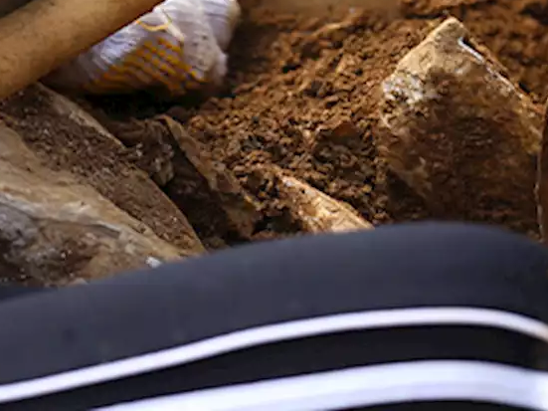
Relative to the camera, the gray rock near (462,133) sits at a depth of 0.918 meters.
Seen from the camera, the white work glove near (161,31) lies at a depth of 0.945 meters.
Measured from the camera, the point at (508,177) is 0.929 meters away.
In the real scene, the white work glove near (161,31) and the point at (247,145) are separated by 0.071 meters, point to point.
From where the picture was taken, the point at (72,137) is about 0.875 meters away.
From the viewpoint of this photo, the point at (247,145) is 0.952 meters away.
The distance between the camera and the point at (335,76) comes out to 0.993 meters.
